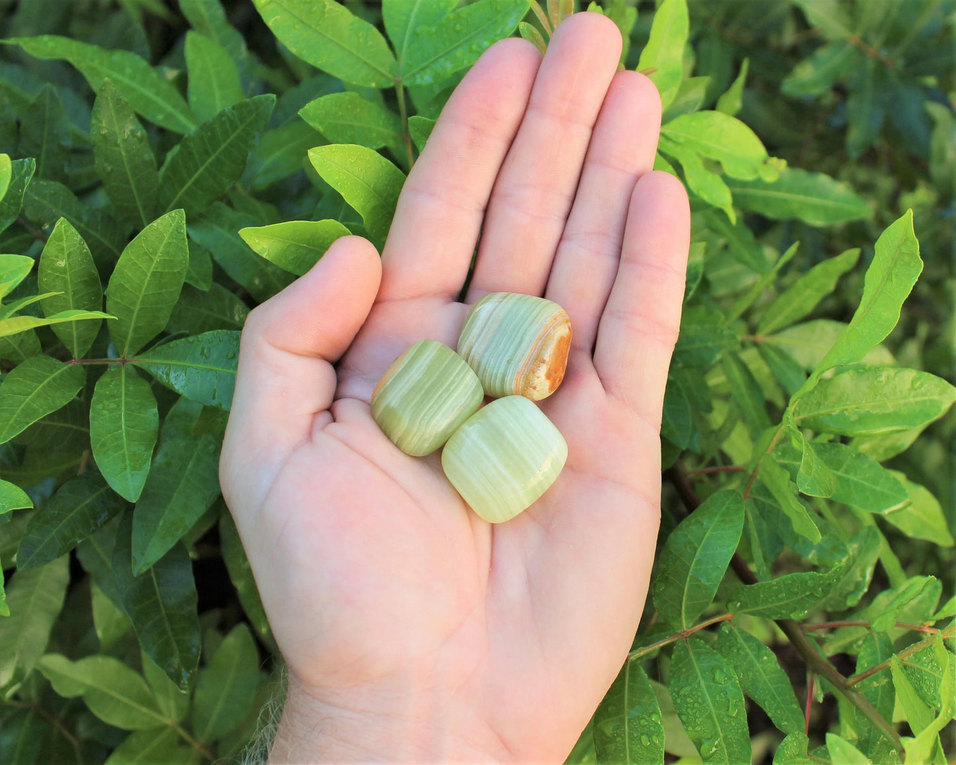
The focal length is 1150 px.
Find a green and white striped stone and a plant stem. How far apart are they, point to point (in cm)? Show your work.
Green and white striped stone: at (504, 458), depth ≈ 32.8 cm
Plant stem: at (794, 627), depth ≈ 33.8 cm
Offset across the image ≈ 9.9 cm
Depth offset = 33.8 - 32.8 = 1.0 cm
Total distance = √(offset across the image² + depth offset²) = √(9.9² + 1.0²) = 10.0 cm
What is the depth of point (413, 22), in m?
0.357
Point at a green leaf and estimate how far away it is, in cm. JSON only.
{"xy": [122, 75], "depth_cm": 37.2}
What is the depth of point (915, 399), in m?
0.327
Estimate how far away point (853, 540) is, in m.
0.361
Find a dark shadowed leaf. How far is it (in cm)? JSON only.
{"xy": [160, 606], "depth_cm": 33.7}
